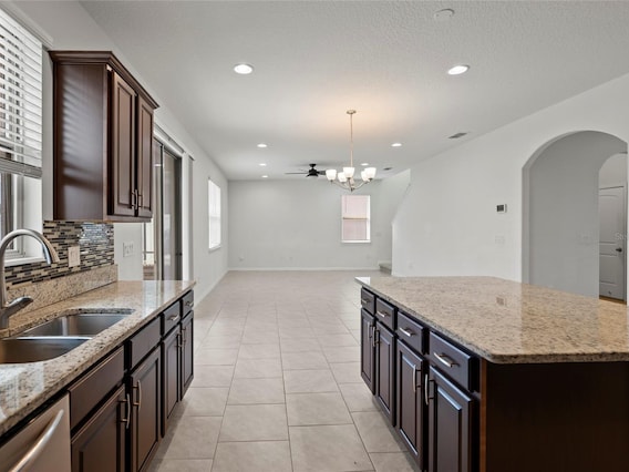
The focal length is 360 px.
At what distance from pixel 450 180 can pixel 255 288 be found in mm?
4321

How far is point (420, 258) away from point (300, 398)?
5.71 m

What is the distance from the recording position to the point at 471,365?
131 centimetres

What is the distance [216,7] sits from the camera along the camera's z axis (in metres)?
2.26

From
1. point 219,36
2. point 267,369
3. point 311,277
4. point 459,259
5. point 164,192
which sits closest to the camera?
point 219,36

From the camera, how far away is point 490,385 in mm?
1262

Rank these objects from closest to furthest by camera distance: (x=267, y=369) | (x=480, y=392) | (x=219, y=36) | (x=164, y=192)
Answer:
(x=480, y=392) < (x=219, y=36) < (x=267, y=369) < (x=164, y=192)

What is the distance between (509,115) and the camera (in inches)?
184

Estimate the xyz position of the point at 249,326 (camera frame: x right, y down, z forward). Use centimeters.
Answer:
(-84, 116, 464)

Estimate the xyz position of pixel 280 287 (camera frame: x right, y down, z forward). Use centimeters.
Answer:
(-73, 109, 766)

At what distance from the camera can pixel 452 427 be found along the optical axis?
1.43 meters

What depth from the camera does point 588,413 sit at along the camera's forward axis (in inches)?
51.7

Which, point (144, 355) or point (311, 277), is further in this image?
point (311, 277)

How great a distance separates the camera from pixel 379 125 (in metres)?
5.02

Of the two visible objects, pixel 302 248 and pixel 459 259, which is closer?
pixel 459 259

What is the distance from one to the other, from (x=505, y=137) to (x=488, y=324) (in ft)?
14.5

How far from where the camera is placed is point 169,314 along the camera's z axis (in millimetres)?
2080

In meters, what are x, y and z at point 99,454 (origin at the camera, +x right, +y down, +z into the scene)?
(-0.75, 0.76, 1.23)

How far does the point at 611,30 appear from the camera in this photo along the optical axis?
8.88 ft

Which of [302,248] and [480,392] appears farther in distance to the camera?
[302,248]

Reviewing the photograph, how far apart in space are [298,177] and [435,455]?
8921mm

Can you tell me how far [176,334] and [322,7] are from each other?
7.39ft

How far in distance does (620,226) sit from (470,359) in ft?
24.2
